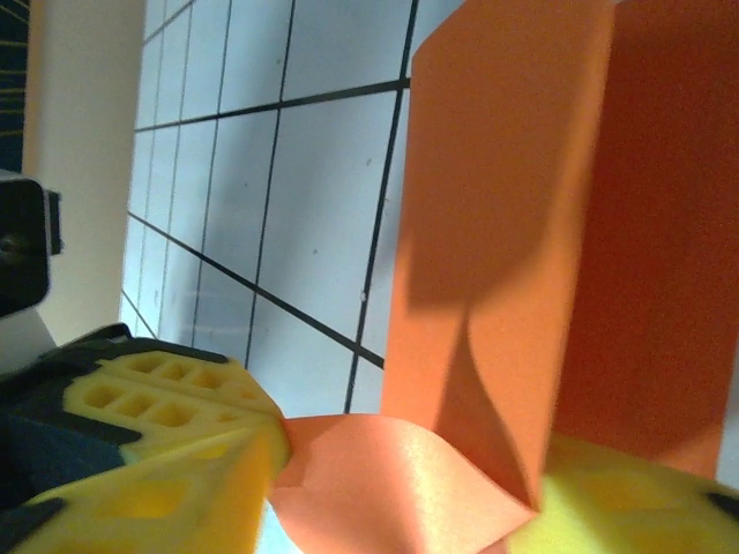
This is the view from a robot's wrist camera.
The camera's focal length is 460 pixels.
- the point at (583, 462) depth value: 3 in
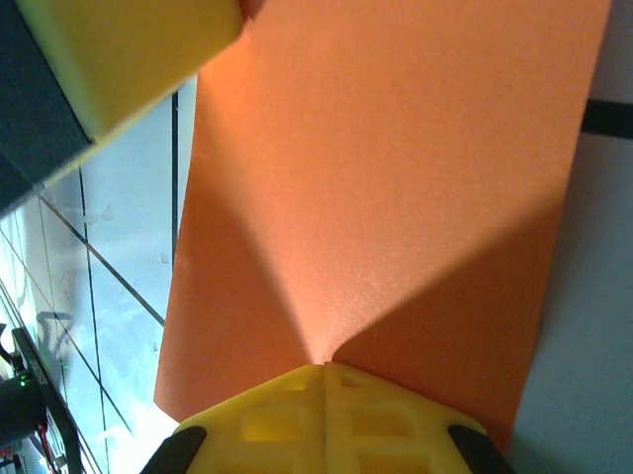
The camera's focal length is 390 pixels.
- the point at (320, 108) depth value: 3 in
